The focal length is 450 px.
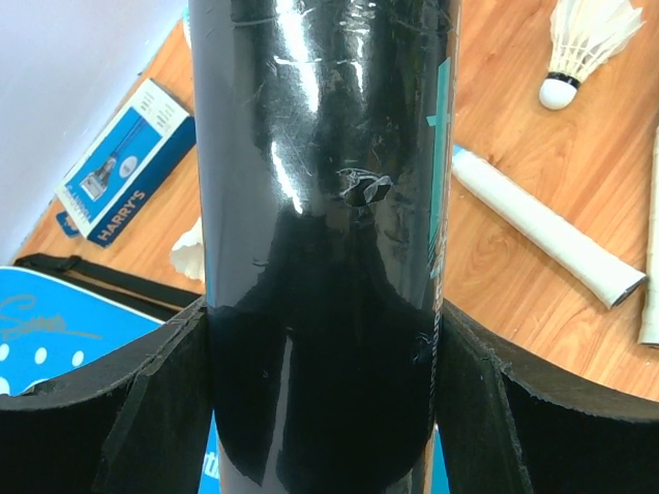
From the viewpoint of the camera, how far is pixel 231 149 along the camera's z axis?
0.302 feet

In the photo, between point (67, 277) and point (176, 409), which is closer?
point (176, 409)

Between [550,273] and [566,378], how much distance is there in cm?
27.4

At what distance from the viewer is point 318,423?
0.337 feet

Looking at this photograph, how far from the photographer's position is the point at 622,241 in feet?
1.05

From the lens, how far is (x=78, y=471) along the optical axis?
59 mm

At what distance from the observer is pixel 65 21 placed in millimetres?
555

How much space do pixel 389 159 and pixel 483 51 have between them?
390 mm

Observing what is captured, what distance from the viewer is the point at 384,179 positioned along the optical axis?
8.9cm

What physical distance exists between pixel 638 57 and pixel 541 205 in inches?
5.99

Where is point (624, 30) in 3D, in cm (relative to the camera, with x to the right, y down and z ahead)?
(21.9, -16.1, 32.9)

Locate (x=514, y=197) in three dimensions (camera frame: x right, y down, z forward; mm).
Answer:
(141, -38, 340)

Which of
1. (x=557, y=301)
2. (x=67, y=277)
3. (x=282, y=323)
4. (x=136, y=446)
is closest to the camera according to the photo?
(x=136, y=446)

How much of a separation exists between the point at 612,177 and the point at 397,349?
317 millimetres

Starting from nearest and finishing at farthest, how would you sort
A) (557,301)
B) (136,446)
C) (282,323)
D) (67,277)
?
(136,446) < (282,323) < (557,301) < (67,277)

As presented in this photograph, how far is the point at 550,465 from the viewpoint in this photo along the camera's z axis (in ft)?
0.21

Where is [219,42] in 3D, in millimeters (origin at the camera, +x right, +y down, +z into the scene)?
(-22, -40, 88)

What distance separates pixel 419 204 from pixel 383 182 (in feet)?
0.04

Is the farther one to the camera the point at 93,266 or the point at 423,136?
the point at 93,266

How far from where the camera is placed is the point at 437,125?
0.305 ft

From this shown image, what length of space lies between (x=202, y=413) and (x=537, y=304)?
28.4cm

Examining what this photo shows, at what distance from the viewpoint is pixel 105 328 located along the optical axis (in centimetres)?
47.8

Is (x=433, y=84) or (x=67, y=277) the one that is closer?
(x=433, y=84)
